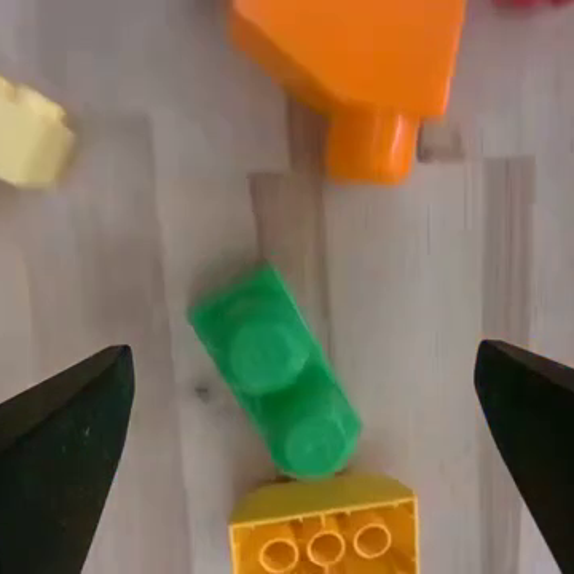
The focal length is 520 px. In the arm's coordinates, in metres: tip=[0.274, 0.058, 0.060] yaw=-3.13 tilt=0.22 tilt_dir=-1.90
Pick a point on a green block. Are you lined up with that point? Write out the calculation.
Green block: pixel (247, 321)
Spot straight below the gripper: (299, 331)
Error right in the image ~ -0.014 m
Error up in the image ~ 0.003 m
Image right, in the arm's axes = (cos(yaw), sin(yaw)) = (cos(-3.13), sin(-3.13)) = (-1.000, -0.012)
Image up, in the arm's axes = (-sin(yaw), cos(yaw)) = (0.012, -1.000)
Move = error right * image right + error up * image up = -0.014 * (-1.000, -0.012) + 0.003 * (0.012, -1.000) = (0.014, -0.003) m
New position = tip + move = (0.274, 0.058) + (0.014, -0.003) = (0.288, 0.055) m
Distance to move = sqrt(0.014**2 + (-0.003)**2) = 0.014 m
Lined up (within 0.02 m)? 0.014 < 0.02, so yes
